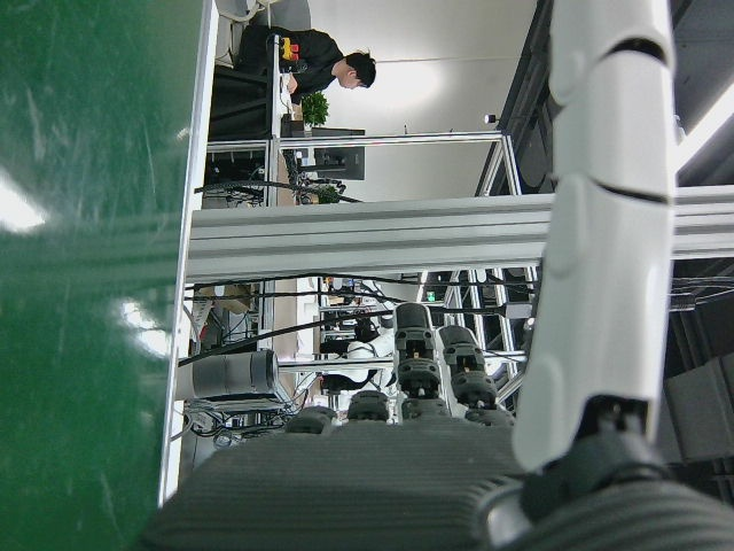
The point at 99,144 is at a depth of 20.8 centimeters.
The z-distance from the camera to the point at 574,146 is 7.3 centimeters.
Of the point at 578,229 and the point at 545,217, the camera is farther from the point at 545,217.
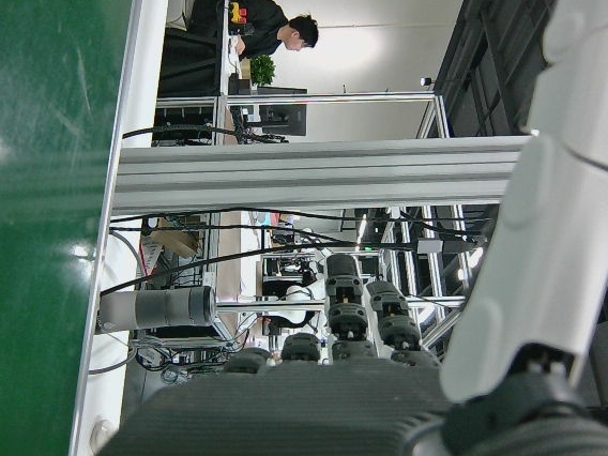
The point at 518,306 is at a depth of 6.6 centimeters.
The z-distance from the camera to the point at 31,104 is 22.0 centimeters.
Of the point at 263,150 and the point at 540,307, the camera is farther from the point at 263,150.
